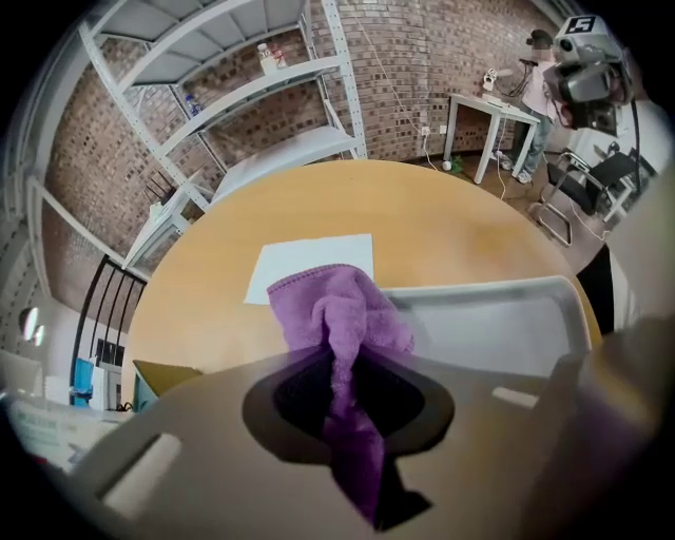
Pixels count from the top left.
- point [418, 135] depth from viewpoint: 116.6 cm
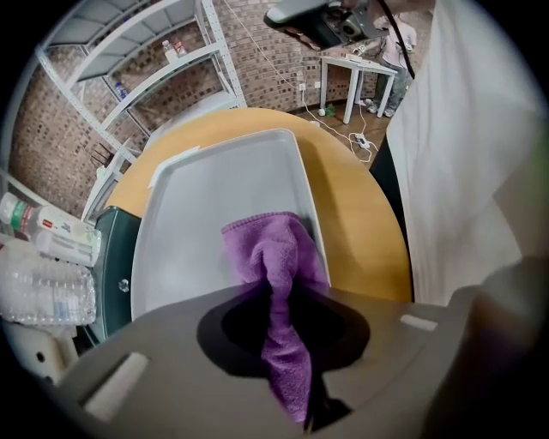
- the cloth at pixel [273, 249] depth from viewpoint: 9.8 cm
